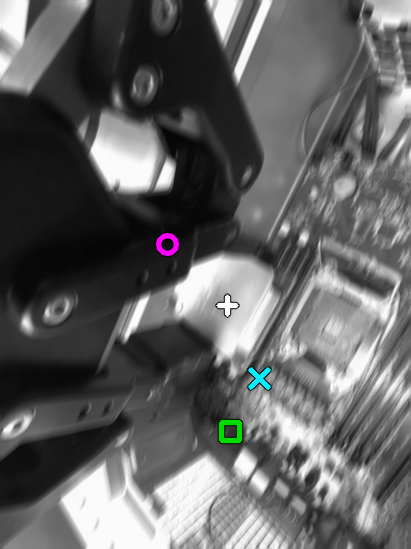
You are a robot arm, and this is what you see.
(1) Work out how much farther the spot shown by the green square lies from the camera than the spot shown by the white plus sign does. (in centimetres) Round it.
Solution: 20
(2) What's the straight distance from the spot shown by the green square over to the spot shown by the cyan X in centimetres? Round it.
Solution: 7
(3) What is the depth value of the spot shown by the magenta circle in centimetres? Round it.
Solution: 9
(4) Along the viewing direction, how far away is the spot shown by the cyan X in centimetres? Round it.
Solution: 34
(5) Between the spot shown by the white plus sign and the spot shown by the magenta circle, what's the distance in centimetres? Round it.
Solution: 7
